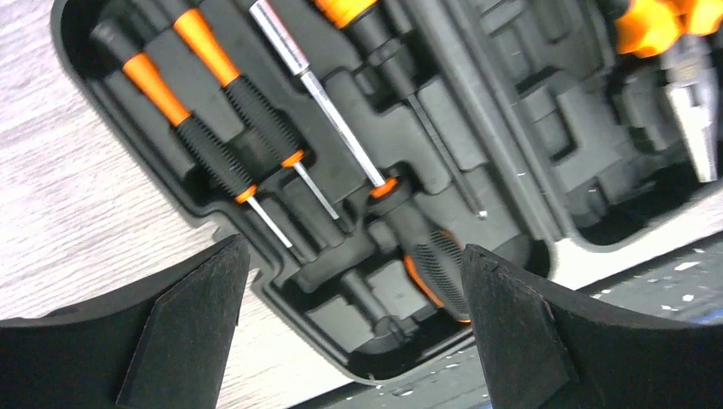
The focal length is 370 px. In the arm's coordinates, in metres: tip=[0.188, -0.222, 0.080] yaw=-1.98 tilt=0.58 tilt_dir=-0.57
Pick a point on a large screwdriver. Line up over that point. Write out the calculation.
Large screwdriver: pixel (216, 159)
Where the gripper would land: (345, 215)
Offset right in the picture: about -0.061 m
Offset up in the picture: about 0.030 m
Picture right, in the arm's axes = (cos(yaw), sin(yaw)) = (cos(-1.98), sin(-1.98)) = (-0.398, -0.917)
Picture up, in the arm's axes = (-sin(yaw), cos(yaw)) = (0.917, -0.398)
Move = offset right * picture right + offset up * picture up = -0.061 * (-0.398, -0.917) + 0.030 * (0.917, -0.398) = (0.052, 0.044) m
New position = tip + move = (0.188, -0.222) + (0.052, 0.044) = (0.240, -0.178) m
Length of the move = sqrt(0.052^2 + 0.044^2) = 0.068 m
Lined up already (within 0.02 m)? 0.068 >= 0.02, so no
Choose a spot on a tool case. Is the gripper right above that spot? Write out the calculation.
Tool case: pixel (556, 128)
Where the gripper would land: (345, 215)
Offset right in the picture: about 0.111 m
Offset up in the picture: about 0.044 m
Picture right, in the arm's axes = (cos(yaw), sin(yaw)) = (cos(-1.98), sin(-1.98)) = (-0.398, -0.917)
Picture up, in the arm's axes = (-sin(yaw), cos(yaw)) = (0.917, -0.398)
Move = offset right * picture right + offset up * picture up = 0.111 * (-0.398, -0.917) + 0.044 * (0.917, -0.398) = (-0.004, -0.119) m
New position = tip + move = (0.188, -0.222) + (-0.004, -0.119) = (0.184, -0.341) m
Length of the move = sqrt((-0.004)^2 + (-0.119)^2) = 0.119 m
Lined up (within 0.02 m)? 0.119 >= 0.02, so no
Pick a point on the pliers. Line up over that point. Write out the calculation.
Pliers: pixel (663, 27)
Where the gripper would land: (345, 215)
Offset right in the picture: about 0.145 m
Offset up in the picture: about 0.091 m
Picture right, in the arm's axes = (cos(yaw), sin(yaw)) = (cos(-1.98), sin(-1.98)) = (-0.398, -0.917)
Picture up, in the arm's axes = (-sin(yaw), cos(yaw)) = (0.917, -0.398)
Move = offset right * picture right + offset up * picture up = 0.145 * (-0.398, -0.917) + 0.091 * (0.917, -0.398) = (0.026, -0.169) m
New position = tip + move = (0.188, -0.222) + (0.026, -0.169) = (0.214, -0.391) m
Length of the move = sqrt(0.026^2 + (-0.169)^2) = 0.171 m
Lined up already (within 0.02 m)? 0.171 >= 0.02, so no
